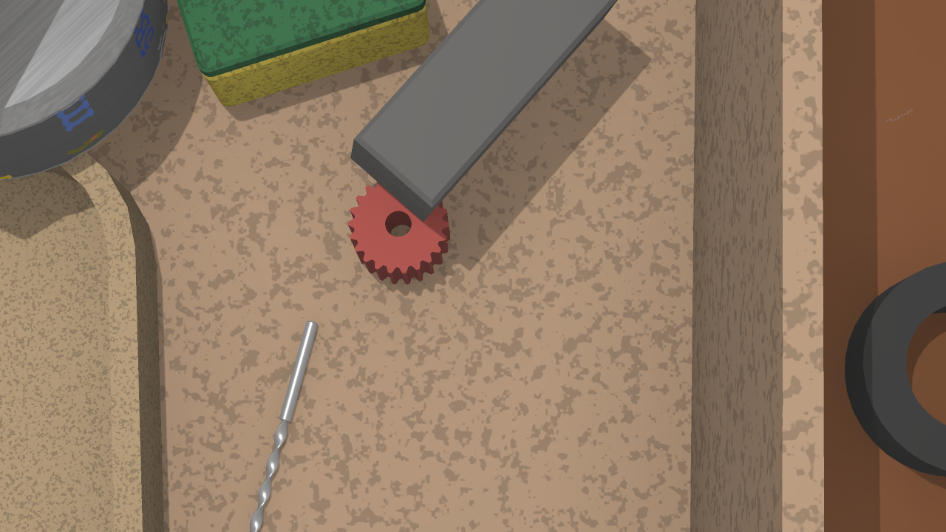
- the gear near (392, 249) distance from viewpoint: 14.6 inches.
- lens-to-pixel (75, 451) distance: 14.9 inches.
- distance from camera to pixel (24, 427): 14.9 inches.
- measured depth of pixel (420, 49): 15.7 inches.
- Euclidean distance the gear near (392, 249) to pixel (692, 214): 3.2 inches.
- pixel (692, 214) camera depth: 15.4 inches.
